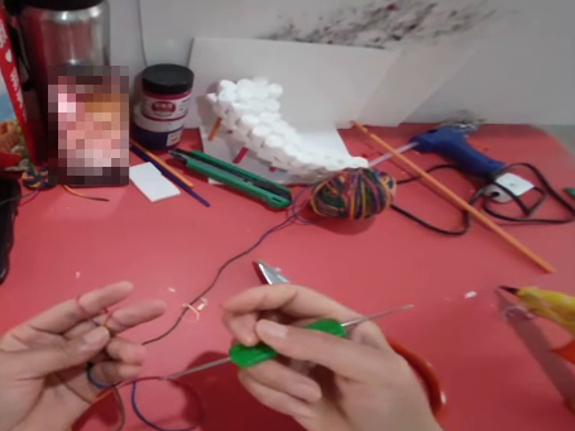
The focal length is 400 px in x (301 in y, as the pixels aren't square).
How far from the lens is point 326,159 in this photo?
495mm

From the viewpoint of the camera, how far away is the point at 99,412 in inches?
9.63

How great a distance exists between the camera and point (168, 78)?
41.9cm

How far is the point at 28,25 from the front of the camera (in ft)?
1.012

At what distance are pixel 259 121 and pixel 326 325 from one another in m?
0.307

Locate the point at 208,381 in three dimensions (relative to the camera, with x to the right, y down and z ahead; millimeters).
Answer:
(-57, 173, 296)

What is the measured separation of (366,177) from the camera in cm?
44.2

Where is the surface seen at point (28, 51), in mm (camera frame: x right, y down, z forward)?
(-226, -200, 327)

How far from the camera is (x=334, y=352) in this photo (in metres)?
0.209

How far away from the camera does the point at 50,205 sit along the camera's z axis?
0.369 metres

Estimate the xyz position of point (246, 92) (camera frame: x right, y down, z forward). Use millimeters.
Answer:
(-47, -170, 454)

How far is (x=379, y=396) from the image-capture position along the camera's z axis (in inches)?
8.05

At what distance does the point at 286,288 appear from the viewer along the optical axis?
237 mm
